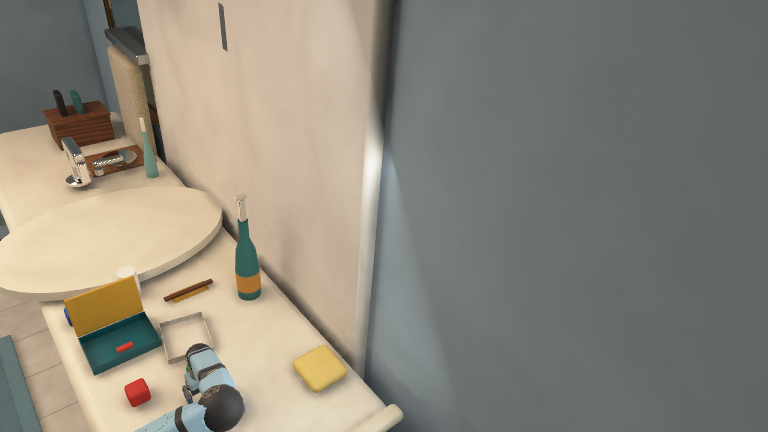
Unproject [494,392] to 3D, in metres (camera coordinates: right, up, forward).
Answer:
(0.288, -0.459, 1.358)

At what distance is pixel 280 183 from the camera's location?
6.041ft

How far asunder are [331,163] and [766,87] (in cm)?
106.5

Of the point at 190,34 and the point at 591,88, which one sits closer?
the point at 591,88

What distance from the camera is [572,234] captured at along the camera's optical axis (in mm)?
1010

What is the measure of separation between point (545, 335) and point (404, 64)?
0.696 metres

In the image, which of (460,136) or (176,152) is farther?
(176,152)

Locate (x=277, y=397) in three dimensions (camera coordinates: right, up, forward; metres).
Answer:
(-0.341, -0.582, 1.672)

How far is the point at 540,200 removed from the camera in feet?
3.425

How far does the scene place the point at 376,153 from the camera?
1.387 m

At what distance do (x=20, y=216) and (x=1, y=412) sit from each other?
0.993 m

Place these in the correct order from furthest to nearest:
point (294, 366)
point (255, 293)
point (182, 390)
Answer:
point (255, 293), point (294, 366), point (182, 390)

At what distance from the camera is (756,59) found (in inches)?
27.28

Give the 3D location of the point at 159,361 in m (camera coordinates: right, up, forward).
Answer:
(-0.754, -0.488, 1.752)

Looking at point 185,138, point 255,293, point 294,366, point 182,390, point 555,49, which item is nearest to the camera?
point 555,49

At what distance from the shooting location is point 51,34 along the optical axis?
3.366 meters

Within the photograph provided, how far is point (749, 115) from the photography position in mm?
720

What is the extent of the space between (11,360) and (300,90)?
2420 millimetres

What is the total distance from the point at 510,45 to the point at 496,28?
1.77 inches

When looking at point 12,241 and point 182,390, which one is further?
point 12,241

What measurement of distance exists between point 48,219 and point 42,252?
0.688 ft

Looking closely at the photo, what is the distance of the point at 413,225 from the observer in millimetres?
1398

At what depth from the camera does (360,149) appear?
1.389 metres
